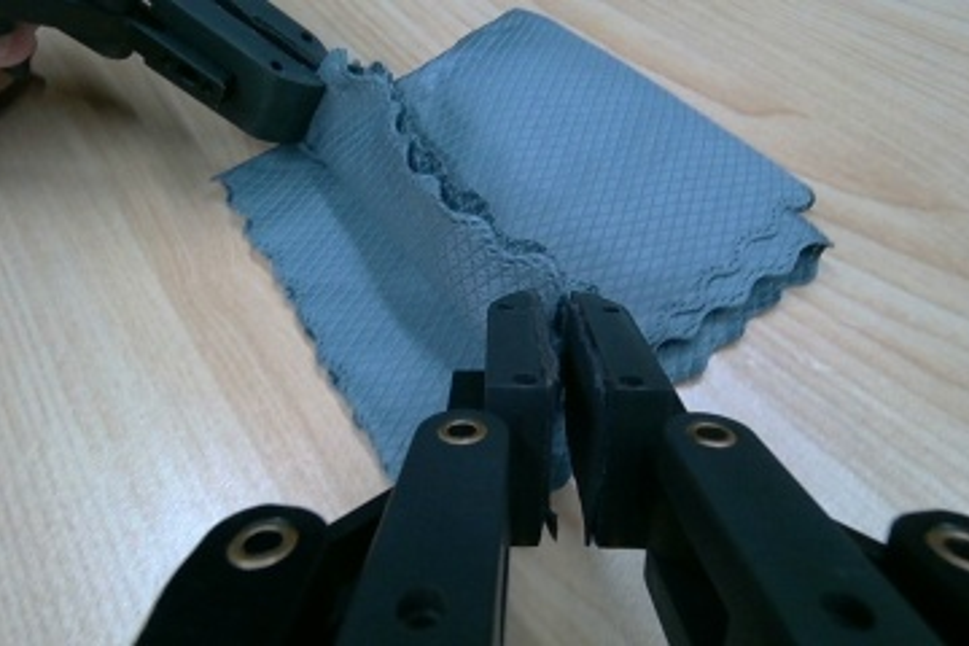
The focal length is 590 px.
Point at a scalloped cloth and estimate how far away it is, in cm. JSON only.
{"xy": [504, 173], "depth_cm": 15.4}
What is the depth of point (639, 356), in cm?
7.9
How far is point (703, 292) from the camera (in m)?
0.125
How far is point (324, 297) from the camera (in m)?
0.143
